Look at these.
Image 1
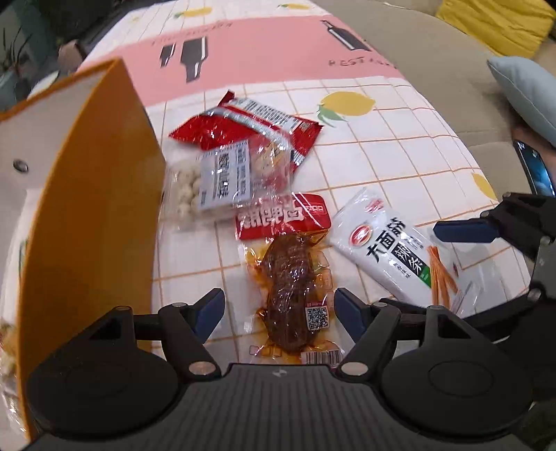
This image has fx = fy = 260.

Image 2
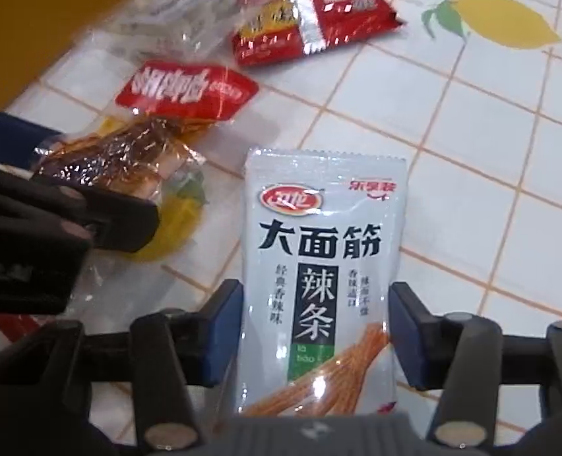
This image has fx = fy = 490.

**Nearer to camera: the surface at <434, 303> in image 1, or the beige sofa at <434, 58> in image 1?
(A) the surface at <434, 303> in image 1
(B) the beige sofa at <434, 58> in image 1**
A

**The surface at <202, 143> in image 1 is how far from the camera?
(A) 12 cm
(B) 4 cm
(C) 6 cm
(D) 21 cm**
D

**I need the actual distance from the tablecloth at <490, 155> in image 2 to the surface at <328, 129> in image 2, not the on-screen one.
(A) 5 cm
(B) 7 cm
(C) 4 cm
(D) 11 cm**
B

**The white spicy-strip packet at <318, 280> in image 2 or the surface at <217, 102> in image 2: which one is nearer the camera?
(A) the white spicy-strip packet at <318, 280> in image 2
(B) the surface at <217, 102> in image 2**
A

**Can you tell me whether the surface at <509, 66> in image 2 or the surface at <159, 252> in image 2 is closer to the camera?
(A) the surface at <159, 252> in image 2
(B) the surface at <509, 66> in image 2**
A

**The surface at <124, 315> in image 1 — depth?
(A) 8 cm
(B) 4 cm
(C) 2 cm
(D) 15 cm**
A

